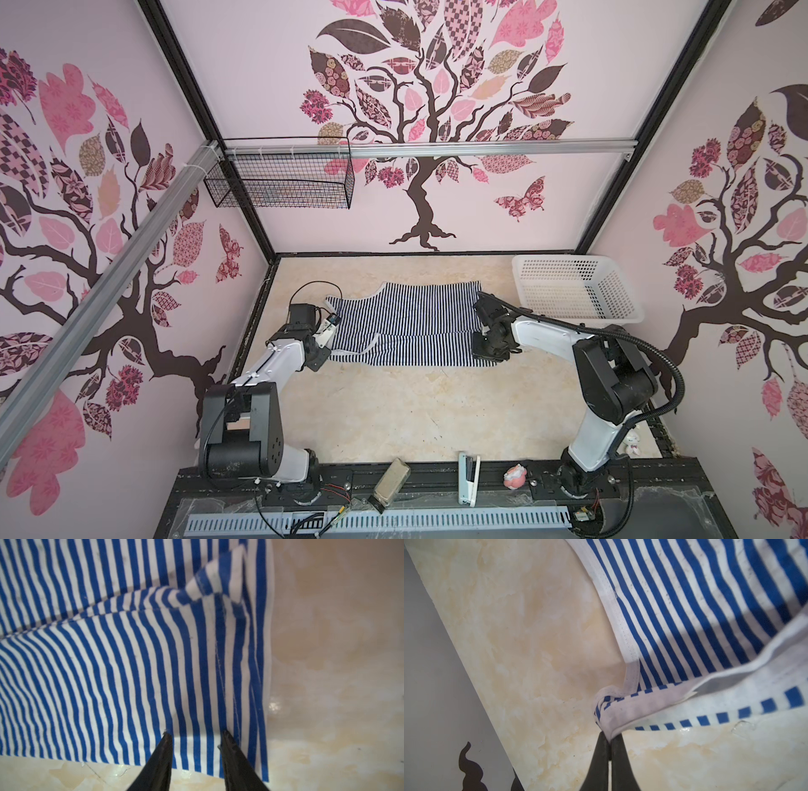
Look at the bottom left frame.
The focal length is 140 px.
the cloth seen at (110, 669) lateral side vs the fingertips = Left
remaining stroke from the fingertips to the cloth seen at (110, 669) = 0.025 meters
